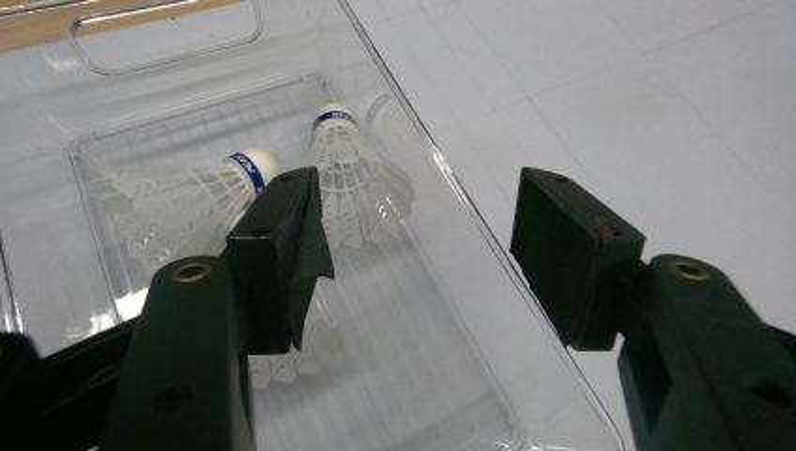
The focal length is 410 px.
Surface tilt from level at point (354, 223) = 13 degrees
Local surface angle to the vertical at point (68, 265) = 90 degrees
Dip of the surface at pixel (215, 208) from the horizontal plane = 61 degrees
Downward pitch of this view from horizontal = 65 degrees
